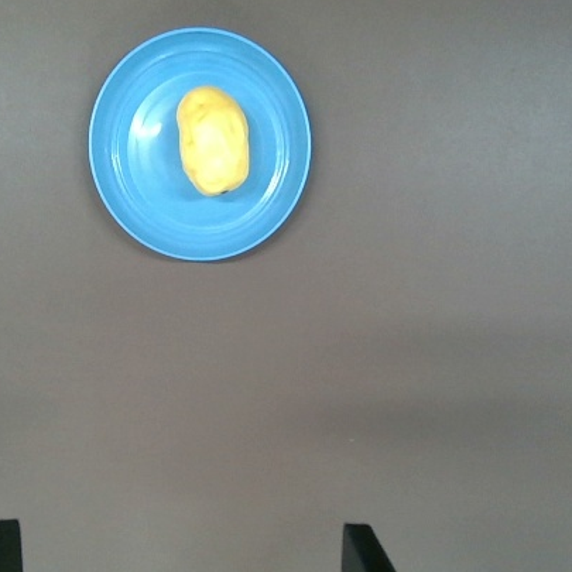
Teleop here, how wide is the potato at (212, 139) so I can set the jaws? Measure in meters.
approx. 0.059 meters
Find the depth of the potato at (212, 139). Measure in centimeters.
approx. 46.0 centimeters
